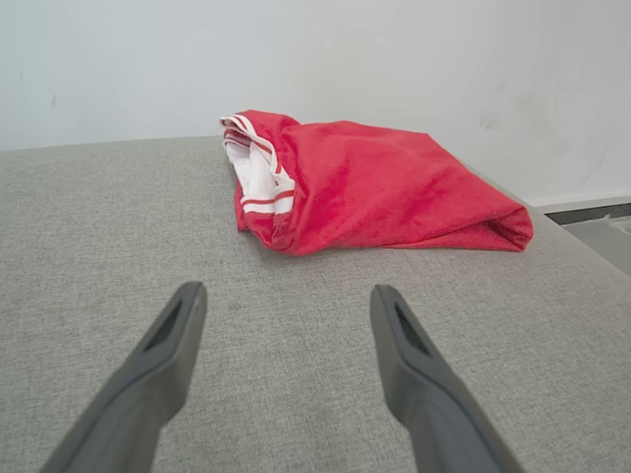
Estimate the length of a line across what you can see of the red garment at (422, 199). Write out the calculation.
Real size ≈ 20.4 cm
Endpoints: (238, 178), (527, 212)
Apparent size = √((527 - 238)² + (212 - 178)²) = 291 px
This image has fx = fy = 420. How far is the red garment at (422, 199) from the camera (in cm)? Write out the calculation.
Depth = focal length · real size / apparent size = 420 · 20.4 / 291 = 29.4 cm
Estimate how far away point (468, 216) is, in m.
0.288
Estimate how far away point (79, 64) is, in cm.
56.7
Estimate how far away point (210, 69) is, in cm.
61.1
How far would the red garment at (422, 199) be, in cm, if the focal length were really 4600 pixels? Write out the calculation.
Depth = focal length · real size / apparent size = 4600 · 20.4 / 291 = 322.5 cm
